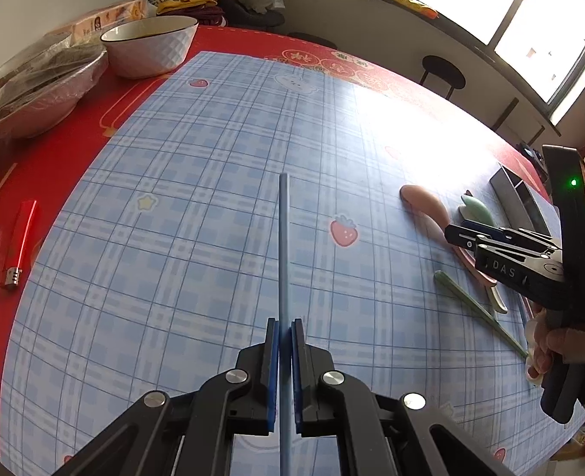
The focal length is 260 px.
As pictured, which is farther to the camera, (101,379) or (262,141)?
(262,141)

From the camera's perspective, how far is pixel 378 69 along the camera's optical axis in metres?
0.50

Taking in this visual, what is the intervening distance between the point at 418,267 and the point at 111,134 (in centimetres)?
32.6

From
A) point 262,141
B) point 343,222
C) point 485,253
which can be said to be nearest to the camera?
point 485,253

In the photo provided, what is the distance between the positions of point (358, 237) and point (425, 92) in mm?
530

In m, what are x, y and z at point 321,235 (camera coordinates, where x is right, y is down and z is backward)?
(0.022, -0.002, -0.206)

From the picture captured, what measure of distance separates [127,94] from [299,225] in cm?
28.3

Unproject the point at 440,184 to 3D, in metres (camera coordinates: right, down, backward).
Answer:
(0.189, -0.072, -0.298)

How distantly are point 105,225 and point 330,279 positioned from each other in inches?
6.87

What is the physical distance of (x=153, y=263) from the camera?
6.33 inches

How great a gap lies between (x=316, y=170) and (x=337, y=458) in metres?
0.23

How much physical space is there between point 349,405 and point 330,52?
2.054 ft

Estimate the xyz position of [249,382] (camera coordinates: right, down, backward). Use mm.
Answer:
(-13, 45, -74)

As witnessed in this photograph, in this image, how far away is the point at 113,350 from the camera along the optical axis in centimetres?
12.4

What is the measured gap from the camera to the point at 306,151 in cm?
25.6

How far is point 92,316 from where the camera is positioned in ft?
0.43

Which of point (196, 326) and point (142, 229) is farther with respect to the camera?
point (142, 229)

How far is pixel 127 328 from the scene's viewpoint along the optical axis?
0.13 meters

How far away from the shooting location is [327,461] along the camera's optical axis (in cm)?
12.0

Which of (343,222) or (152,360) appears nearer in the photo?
(152,360)

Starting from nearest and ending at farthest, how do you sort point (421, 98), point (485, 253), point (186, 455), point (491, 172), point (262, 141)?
point (186, 455)
point (485, 253)
point (262, 141)
point (491, 172)
point (421, 98)

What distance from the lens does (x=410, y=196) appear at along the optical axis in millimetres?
252

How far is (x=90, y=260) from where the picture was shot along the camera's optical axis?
148 millimetres
